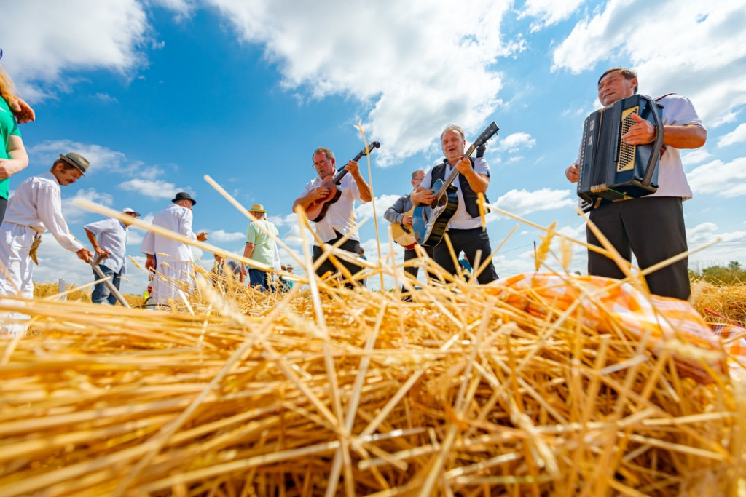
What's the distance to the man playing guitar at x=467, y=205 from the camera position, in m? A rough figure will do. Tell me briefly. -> 3.6m.
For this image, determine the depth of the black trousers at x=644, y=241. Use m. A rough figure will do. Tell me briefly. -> 2.5m or so.
